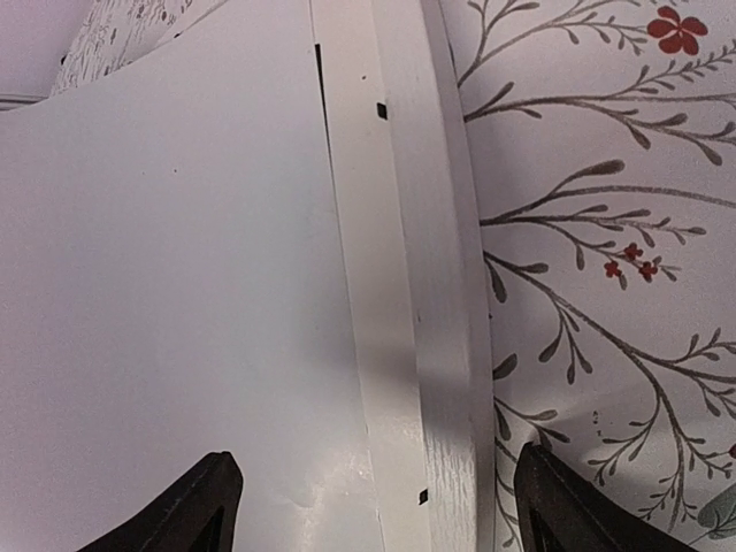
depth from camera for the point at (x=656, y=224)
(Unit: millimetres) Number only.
72
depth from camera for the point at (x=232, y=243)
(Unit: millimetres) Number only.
147
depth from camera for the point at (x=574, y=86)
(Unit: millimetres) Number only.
79
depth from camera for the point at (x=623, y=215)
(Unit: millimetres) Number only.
77
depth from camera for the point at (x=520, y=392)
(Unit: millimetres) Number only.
95
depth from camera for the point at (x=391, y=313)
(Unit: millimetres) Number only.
107
